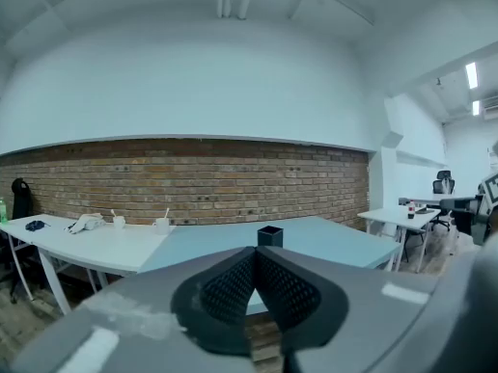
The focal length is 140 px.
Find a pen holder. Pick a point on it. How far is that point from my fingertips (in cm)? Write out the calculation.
Where the fingertips would meet: pixel (258, 238), depth ≈ 11.0 cm
Pen holder: pixel (270, 236), depth ≈ 55.2 cm
Forward = object depth - fingertip depth = 55.2 - 11.0 = 44.2 cm
Right of the fingertips ≈ 8.3 cm
Down from the fingertips ≈ 20.7 cm
Distance = √(forward² + right² + down²) = √(44.2² + 8.3² + 20.7²) = 49.5 cm
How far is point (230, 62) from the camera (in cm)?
98.4
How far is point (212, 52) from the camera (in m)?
0.956
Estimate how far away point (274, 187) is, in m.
1.147
